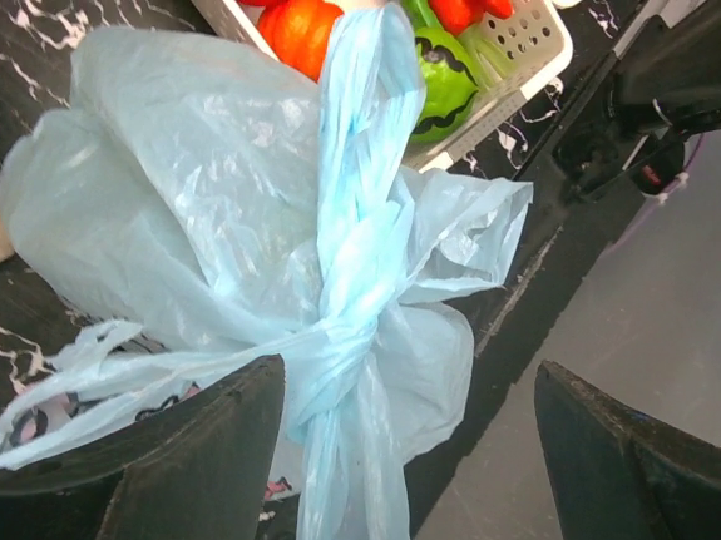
**Question:** In pixel coordinates with the origin at the top-left and y increasing downward, which has the smaller y value: the dark squiggle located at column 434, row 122 or the ribbed orange pumpkin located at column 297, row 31?
**Answer:** the ribbed orange pumpkin

**Question:** Should a person facing the camera turn left to look at the white perforated plastic basket located at column 533, row 40?
**Answer:** yes

**Question:** Of the gripper's right or left sides in the wrist camera view, which one lacks the ribbed orange pumpkin?
**Answer:** right

**Question:** Between the ribbed orange pumpkin and the dark squiggle, which would max() with key set to pixel x return, the dark squiggle or the ribbed orange pumpkin?
**Answer:** the dark squiggle

**Question:** After a vertical flip of this frame, where would the grocery bag located at column 220, row 216 appear: right or left?
**Answer:** left

**Question:** If you swept your gaze across the photo from one side edge to the other, which edge, right or left, should you start from to reach the grocery bag located at column 220, row 216 as early as possible?
**Answer:** left

